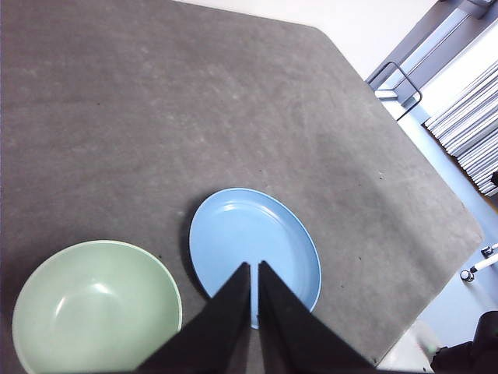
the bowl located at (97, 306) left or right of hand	left
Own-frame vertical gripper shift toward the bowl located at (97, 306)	down
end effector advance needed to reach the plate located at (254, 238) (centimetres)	34.2
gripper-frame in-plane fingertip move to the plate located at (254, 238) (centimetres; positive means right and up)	-0.1, -17.4
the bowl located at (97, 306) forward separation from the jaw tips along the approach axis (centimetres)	19.0
